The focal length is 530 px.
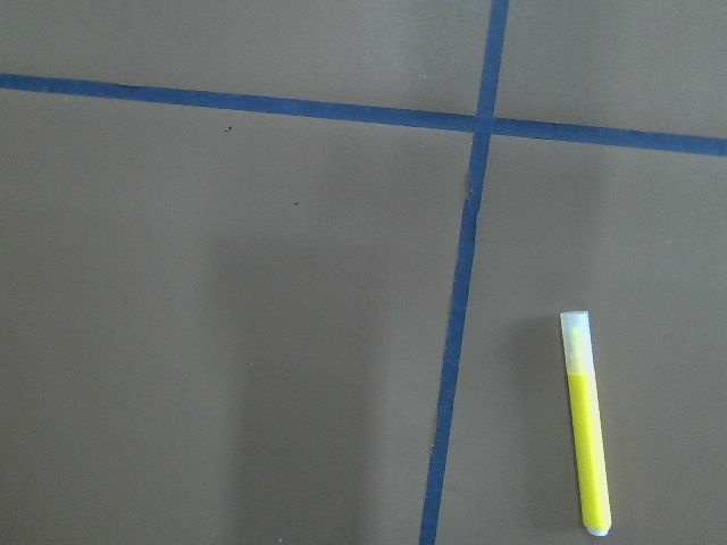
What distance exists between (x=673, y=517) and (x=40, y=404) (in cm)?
41.1

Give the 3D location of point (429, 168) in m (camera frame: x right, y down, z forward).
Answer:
(0.040, -0.063, 0.324)

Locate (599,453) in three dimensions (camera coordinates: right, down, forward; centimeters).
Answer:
(14.0, 11.0, 31.5)

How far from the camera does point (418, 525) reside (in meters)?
0.330

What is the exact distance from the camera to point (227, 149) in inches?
13.30

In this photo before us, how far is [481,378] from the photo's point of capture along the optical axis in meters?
0.324

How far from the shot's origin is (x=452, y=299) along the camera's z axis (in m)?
0.325

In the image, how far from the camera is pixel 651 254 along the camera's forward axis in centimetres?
31.2

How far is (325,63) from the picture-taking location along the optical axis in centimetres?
33.0

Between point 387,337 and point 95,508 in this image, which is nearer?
point 387,337

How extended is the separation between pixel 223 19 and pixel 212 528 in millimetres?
331

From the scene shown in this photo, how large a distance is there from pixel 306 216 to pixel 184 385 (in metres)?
0.137

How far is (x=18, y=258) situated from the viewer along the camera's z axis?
13.97 inches

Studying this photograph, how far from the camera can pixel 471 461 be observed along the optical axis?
1.069 feet

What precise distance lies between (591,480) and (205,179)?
304 millimetres

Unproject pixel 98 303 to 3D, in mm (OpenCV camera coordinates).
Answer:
(-178, 22, 350)

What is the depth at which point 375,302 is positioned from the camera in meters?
0.330

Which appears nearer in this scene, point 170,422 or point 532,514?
point 532,514

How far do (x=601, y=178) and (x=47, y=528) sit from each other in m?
0.429

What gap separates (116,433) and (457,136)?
0.294m
